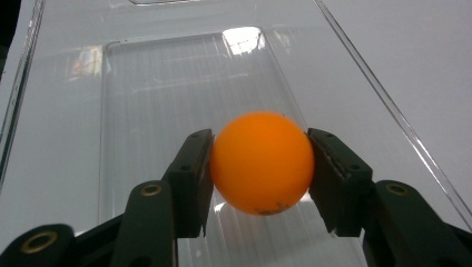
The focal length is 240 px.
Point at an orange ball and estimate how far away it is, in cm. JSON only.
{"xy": [263, 157], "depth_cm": 8.2}
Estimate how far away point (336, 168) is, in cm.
7.5
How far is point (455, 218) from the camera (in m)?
0.164
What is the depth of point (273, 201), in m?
0.082
